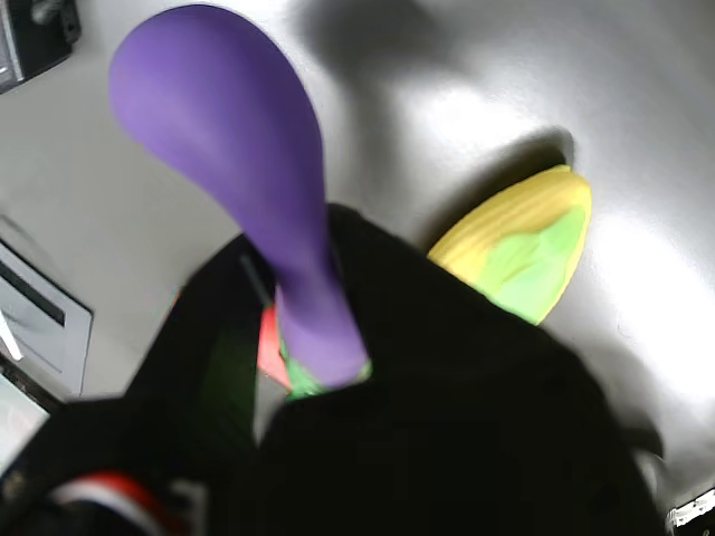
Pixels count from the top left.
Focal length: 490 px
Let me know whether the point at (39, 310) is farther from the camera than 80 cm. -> Nope
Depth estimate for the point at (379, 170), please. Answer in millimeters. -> Approximately 186 mm
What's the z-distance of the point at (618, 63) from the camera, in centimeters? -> Approximately 13.3 cm
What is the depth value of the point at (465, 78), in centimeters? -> Approximately 15.4 cm
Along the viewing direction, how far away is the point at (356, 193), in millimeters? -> Approximately 195 mm
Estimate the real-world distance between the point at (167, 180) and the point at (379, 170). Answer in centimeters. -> Approximately 10.1 cm
